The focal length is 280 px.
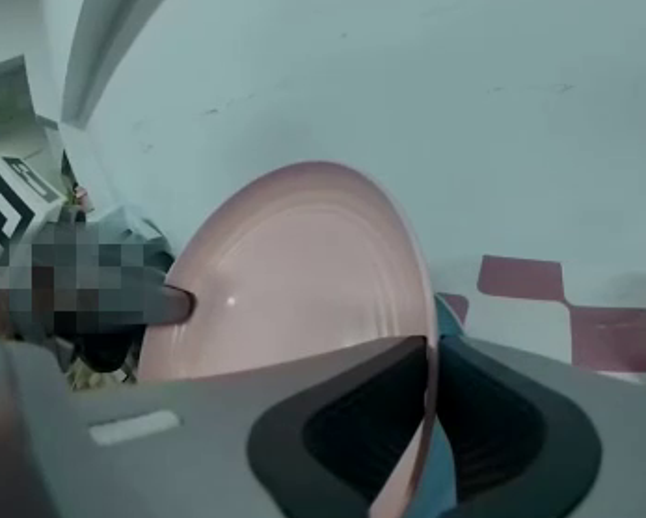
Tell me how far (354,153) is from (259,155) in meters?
0.270

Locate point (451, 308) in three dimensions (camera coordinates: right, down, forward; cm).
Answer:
(11.5, 5.0, 24.5)

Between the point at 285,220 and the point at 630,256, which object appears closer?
the point at 285,220

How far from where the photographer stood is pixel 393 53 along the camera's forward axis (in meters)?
0.317

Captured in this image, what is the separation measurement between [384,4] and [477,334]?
420mm

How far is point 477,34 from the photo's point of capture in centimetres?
23.2

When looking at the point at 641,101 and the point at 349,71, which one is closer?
the point at 641,101

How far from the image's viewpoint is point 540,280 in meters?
0.216

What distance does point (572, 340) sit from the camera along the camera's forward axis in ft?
0.531

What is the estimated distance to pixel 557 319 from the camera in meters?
0.181

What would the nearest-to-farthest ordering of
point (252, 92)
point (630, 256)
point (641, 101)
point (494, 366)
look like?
point (494, 366) < point (641, 101) < point (630, 256) < point (252, 92)

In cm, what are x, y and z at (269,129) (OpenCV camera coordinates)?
(-12.5, -26.0, 57.1)

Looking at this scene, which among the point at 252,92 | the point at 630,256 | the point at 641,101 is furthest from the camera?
the point at 252,92

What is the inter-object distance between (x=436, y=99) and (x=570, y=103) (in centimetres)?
18.1

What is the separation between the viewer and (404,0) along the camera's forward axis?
10.32 inches

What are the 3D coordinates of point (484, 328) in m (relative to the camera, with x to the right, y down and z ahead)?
(0.131, 0.066, 0.213)

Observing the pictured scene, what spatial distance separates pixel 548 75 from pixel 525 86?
3.1cm

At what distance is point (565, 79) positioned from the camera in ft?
0.635

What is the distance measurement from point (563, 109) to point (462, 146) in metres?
0.147

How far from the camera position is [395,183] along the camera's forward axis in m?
0.444

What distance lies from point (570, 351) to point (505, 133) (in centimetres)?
27.7

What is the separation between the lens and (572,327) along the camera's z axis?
0.553 ft

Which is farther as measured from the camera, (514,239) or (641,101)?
(514,239)
